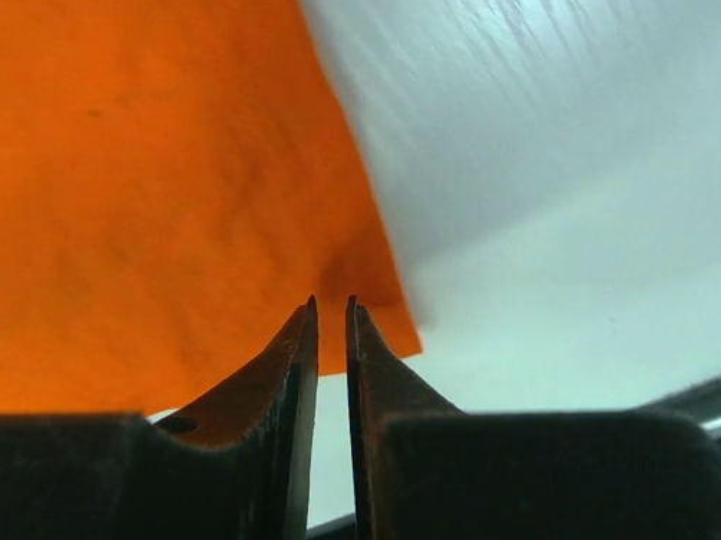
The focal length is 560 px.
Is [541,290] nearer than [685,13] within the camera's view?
No

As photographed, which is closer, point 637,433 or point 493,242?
point 637,433

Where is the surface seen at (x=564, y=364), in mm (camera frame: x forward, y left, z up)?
(182, -65, -30)

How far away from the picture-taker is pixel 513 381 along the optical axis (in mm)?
187

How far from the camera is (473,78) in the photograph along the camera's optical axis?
0.408ft

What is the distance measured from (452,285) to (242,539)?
10.9 centimetres

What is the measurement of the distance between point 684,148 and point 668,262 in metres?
0.036

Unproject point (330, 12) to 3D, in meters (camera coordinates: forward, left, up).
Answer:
(0.115, 0.006, 0.054)

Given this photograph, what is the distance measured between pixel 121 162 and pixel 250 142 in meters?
0.032

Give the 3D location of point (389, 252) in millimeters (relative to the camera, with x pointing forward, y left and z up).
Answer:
(153, -8, 5)

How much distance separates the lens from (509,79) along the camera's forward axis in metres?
0.125

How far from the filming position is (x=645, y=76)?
4.91 inches

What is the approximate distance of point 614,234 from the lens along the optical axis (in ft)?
0.495

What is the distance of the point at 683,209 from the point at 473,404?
9.0 cm

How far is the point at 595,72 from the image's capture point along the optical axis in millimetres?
124

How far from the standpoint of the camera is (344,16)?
0.116 metres

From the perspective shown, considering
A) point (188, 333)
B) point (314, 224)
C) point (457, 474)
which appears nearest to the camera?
point (457, 474)

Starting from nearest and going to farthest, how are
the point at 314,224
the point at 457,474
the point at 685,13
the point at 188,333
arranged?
the point at 457,474, the point at 685,13, the point at 314,224, the point at 188,333

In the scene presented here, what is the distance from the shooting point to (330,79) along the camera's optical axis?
124mm

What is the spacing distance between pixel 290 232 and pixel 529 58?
0.071m

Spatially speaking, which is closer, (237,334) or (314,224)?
(314,224)

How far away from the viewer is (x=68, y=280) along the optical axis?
156 mm

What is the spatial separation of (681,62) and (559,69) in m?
0.027
